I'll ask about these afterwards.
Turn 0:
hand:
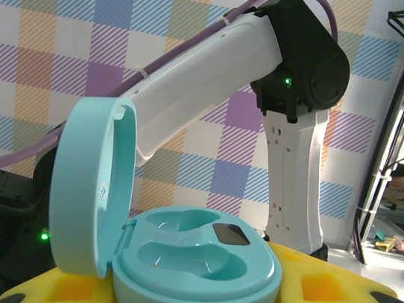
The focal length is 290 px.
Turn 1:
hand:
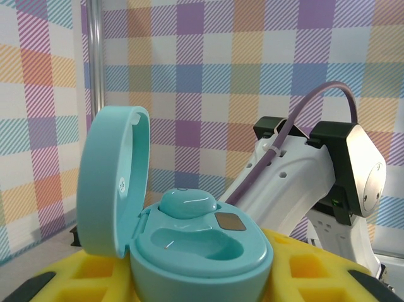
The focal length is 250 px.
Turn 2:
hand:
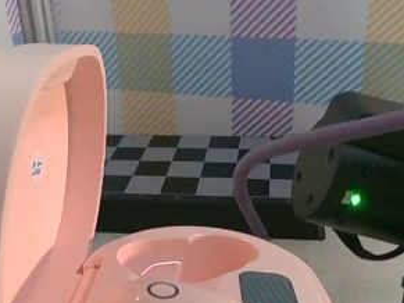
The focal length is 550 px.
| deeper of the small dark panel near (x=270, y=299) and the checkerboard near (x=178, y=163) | The checkerboard |
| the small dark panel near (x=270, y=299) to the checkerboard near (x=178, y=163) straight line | 58.6 cm |
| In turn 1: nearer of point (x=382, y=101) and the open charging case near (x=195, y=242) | The open charging case near (x=195, y=242) |
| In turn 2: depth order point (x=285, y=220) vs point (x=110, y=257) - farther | Point (x=285, y=220) |
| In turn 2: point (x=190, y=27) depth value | 75.5 cm |
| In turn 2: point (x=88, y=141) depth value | 9.8 cm |
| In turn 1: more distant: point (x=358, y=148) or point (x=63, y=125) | Point (x=63, y=125) |
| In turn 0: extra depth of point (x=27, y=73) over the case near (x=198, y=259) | 63.1 cm |
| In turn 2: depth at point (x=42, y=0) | 79.0 cm |
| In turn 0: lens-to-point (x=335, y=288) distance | 6.6 cm |
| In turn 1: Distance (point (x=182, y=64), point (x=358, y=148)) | 67.1 cm |
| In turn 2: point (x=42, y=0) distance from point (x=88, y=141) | 75.6 cm |
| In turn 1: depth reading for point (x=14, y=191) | 63.5 cm |
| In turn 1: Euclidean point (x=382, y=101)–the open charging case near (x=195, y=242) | 75.8 cm |
